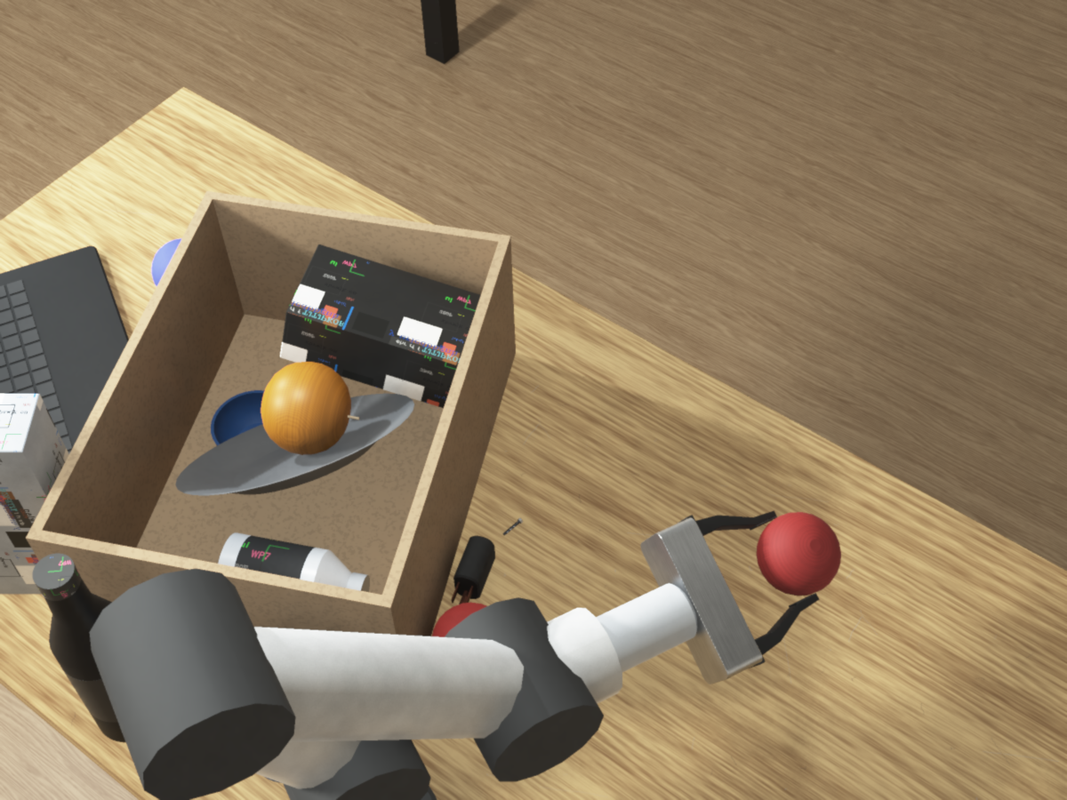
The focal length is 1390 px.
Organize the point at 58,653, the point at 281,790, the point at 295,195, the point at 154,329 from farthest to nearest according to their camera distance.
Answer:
the point at 295,195 → the point at 154,329 → the point at 281,790 → the point at 58,653

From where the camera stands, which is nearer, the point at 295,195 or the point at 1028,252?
the point at 295,195

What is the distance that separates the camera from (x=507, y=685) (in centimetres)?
96.5

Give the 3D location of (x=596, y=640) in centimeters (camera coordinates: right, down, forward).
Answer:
(4.6, 17.5, 101.5)

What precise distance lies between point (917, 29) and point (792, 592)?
2.402 m

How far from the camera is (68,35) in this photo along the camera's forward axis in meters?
3.219

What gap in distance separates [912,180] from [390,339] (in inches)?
75.07

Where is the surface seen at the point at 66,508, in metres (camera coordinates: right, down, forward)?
(-0.382, 0.089, 1.138)

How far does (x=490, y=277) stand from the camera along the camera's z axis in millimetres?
1260

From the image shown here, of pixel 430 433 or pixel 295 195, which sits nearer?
pixel 430 433

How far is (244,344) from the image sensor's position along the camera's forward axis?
1.436 m

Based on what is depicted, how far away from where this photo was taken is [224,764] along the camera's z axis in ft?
2.617

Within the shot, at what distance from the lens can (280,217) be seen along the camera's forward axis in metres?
1.328

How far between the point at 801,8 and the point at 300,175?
197.4 cm

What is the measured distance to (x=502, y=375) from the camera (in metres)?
1.373

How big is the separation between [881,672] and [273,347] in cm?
67.9

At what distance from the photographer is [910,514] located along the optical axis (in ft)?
4.259

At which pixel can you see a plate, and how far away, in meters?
(275, 463), 1.250 meters
